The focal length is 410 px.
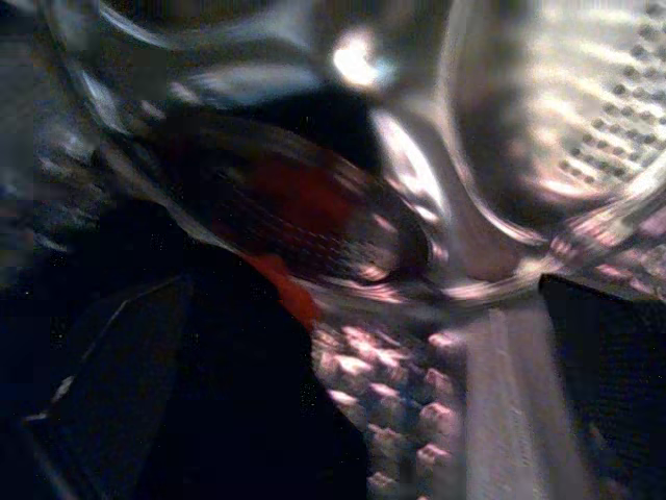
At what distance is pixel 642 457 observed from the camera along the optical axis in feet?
0.250

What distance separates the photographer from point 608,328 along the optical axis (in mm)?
81

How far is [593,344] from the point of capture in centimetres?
8.5

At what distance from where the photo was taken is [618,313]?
3.08 inches

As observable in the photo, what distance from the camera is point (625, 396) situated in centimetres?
7.8

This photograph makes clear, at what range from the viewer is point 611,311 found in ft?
0.263
